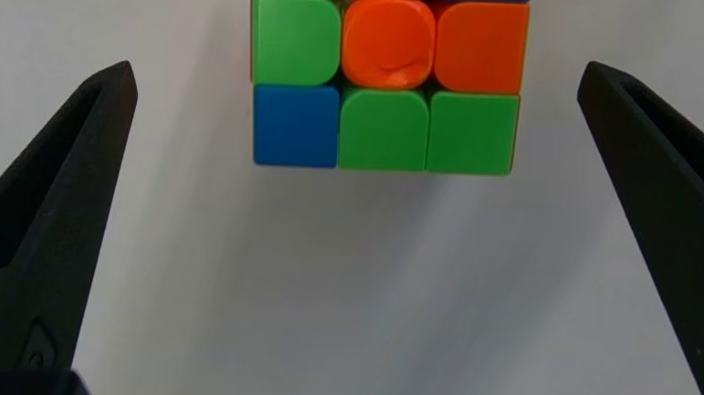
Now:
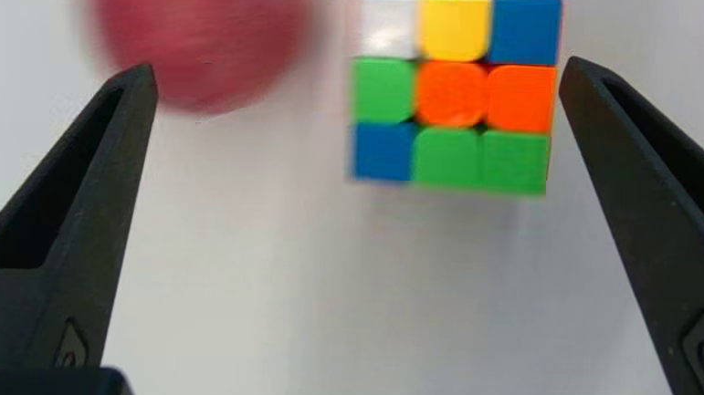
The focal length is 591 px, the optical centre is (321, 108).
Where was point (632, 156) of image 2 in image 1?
on the gripper
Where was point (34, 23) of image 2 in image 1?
out of view
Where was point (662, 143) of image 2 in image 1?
on the gripper
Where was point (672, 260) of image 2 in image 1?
on the gripper
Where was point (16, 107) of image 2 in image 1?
out of view
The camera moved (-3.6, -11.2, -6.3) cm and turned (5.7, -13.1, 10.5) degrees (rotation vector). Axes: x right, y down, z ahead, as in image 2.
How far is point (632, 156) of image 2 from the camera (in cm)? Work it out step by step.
Match in image 1: it moves with the camera, so can't triangulate
Estimated depth ≈ 9.9 cm
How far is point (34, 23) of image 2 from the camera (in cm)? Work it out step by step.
Match in image 1: out of view, so can't triangulate
Estimated depth ≈ 25.4 cm
